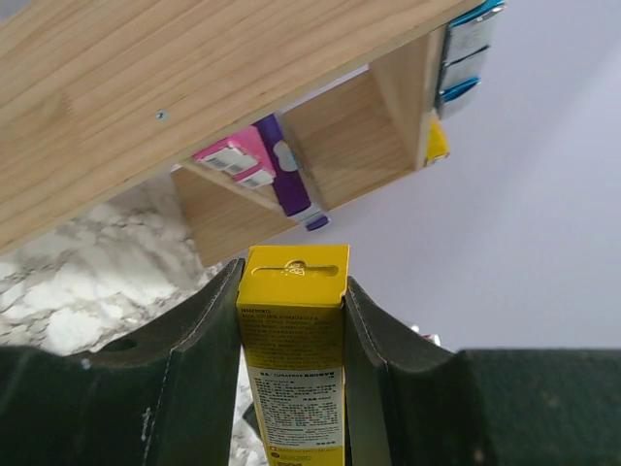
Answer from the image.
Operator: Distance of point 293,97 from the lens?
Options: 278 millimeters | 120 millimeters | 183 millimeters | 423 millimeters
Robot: 278 millimeters
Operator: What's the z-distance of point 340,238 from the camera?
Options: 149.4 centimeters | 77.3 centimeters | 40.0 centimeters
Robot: 77.3 centimeters
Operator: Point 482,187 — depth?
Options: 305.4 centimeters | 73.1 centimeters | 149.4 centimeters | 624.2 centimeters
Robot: 73.1 centimeters
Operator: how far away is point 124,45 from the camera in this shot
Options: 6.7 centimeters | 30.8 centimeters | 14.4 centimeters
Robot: 30.8 centimeters
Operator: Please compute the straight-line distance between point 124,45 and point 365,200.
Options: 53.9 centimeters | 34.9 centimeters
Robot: 53.9 centimeters
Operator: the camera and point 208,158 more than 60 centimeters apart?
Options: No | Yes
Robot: No
